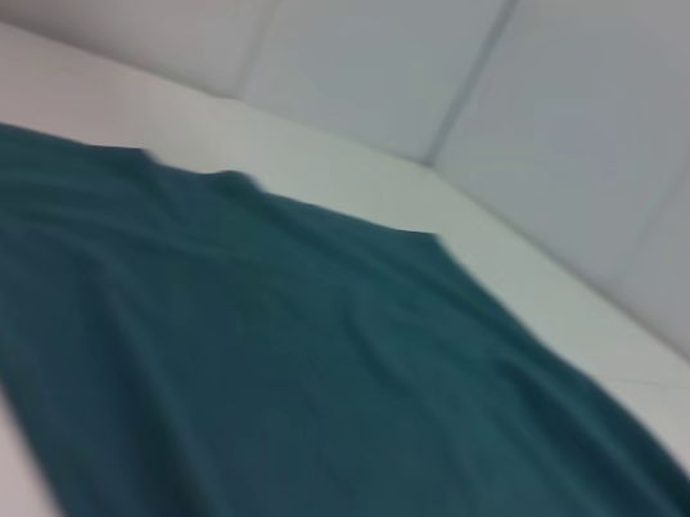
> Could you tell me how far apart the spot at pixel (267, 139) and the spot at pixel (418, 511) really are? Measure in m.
~0.626 m
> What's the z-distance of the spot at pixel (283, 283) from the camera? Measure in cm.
Somewhere near 55.6 cm.
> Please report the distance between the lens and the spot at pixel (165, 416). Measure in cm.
About 34.5 cm from the camera.
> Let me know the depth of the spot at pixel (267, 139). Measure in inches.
I'd estimate 36.8 in.
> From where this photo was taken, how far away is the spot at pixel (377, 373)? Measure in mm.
It's roughly 495 mm from the lens.
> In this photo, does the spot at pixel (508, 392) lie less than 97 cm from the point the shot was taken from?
yep
